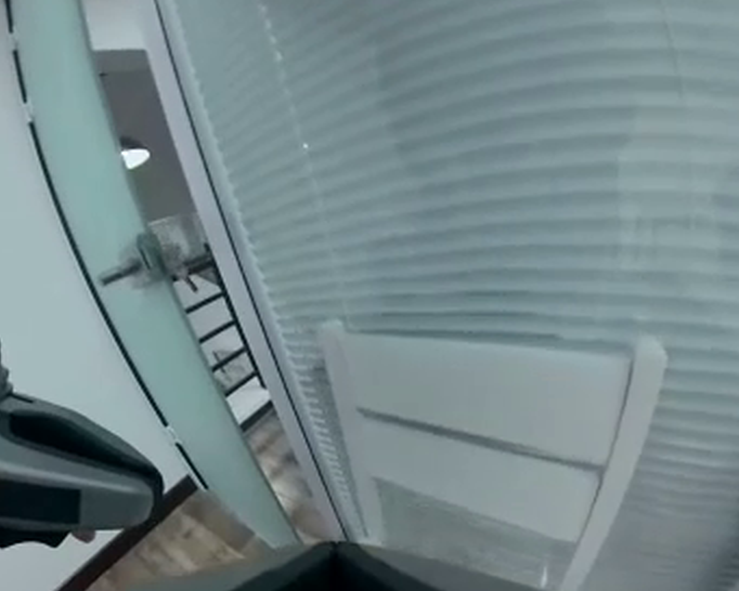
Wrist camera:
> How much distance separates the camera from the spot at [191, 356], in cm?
54.1 cm.
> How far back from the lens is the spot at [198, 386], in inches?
Close to 23.3 in.
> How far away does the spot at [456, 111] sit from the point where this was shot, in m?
About 0.309 m.
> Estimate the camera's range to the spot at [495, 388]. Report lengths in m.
About 0.326 m.
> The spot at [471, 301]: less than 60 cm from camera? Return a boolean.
true
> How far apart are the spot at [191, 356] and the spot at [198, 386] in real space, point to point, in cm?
9.2 cm
